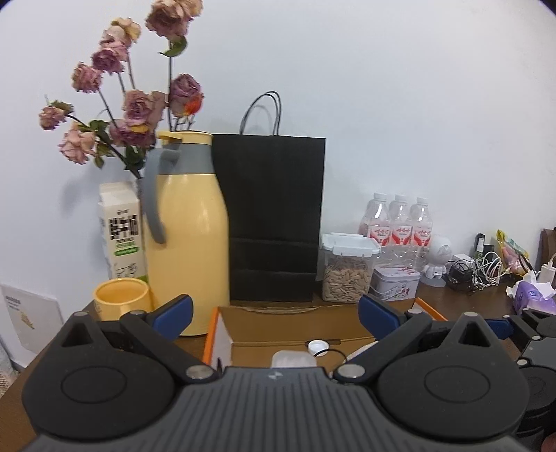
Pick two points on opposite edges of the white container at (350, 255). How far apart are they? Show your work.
Real span ≈ 10.0 cm
Opposite edges: (324, 266), (373, 269)
Apparent span = √((373 - 324)² + (269 - 266)²) = 49 px
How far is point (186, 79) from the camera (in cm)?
35.9
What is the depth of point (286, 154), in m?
0.468
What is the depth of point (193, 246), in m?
0.353
